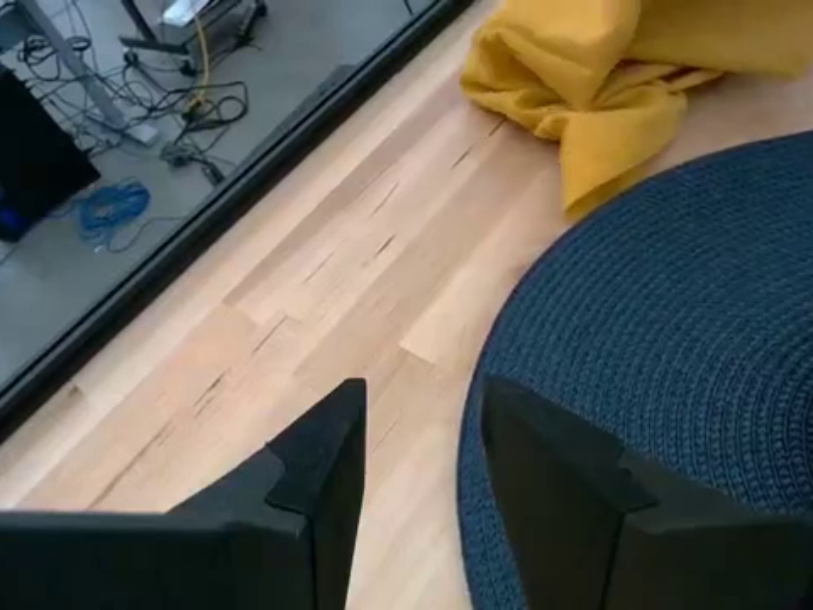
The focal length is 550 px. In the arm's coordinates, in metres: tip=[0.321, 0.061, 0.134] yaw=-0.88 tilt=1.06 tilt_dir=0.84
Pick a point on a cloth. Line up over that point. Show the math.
Cloth: at (583, 66)
Spot straight below the gripper: (497, 579)
Gap right in the picture ≈ 0.096 m
Gap up in the picture ≈ 0.270 m
Picture right, in the arm's axes = (cos(yaw), sin(yaw)) = (cos(-0.88), sin(-0.88)) = (0.637, -0.771)
Picture up, in the arm's axes = (-sin(yaw), cos(yaw)) = (0.771, 0.637)
Move = gap right * picture right + gap up * picture up = 0.096 * (0.637, -0.771) + 0.270 * (0.771, 0.637) = (0.269, 0.098) m
Target = tip + move = (0.321, 0.061) + (0.269, 0.098) = (0.590, 0.159) m
Distance to move = sqrt(0.269^2 + 0.098^2) = 0.286 m
Already lined up (within 0.02 m)? 0.286 >= 0.02, so no
